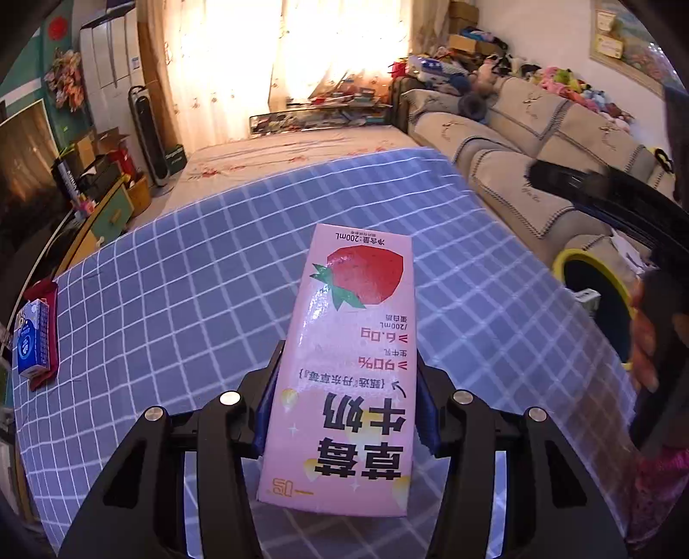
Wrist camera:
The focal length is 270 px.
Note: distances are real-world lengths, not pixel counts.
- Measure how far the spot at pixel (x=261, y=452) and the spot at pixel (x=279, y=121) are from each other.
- 8.2 ft
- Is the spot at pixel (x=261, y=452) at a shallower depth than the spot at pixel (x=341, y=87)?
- yes
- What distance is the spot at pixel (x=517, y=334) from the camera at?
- 0.6 ft
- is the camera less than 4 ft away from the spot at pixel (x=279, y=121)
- no
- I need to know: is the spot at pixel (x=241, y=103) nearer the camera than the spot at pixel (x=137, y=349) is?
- no
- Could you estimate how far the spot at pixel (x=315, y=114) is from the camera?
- 6.6 ft
